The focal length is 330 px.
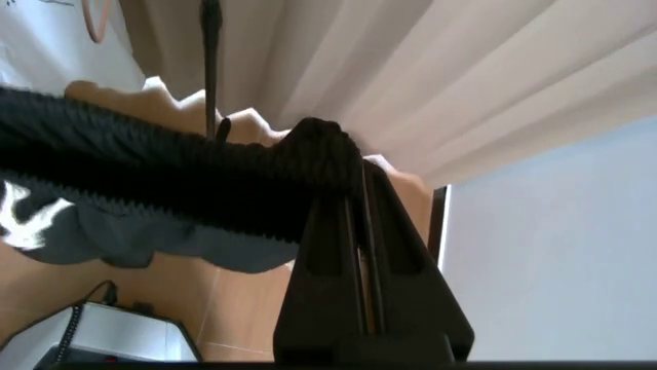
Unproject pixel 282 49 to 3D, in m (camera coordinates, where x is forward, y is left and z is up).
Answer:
(0.919, 0.123, 0.371)

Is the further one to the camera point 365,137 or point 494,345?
point 365,137

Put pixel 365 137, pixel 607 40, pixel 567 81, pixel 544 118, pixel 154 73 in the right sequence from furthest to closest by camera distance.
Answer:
pixel 365 137
pixel 154 73
pixel 544 118
pixel 567 81
pixel 607 40

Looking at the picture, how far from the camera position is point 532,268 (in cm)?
97.8

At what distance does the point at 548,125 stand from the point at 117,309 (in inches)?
49.98

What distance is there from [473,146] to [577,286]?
0.527 m

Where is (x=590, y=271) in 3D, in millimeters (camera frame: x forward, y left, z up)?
(826, -653, -215)

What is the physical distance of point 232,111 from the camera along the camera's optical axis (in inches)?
51.09

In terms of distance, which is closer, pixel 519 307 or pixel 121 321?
pixel 121 321

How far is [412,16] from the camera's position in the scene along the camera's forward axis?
68.2 cm

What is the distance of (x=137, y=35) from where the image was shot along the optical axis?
906mm

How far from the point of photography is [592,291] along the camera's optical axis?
808 millimetres

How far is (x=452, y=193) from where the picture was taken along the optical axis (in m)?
1.438

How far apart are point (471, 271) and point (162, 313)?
1067 mm

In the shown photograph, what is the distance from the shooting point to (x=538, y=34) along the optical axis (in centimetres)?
67.0

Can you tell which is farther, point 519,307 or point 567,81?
point 519,307

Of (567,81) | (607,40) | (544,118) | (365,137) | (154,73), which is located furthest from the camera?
(365,137)

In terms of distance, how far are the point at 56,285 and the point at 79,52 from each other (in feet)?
2.361

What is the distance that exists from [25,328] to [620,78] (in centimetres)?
148.8

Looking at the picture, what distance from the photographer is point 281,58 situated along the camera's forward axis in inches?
37.24

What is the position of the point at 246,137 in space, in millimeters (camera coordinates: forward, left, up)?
(1330, 319, 190)

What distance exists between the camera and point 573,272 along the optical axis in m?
0.863

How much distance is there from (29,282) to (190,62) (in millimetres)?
830
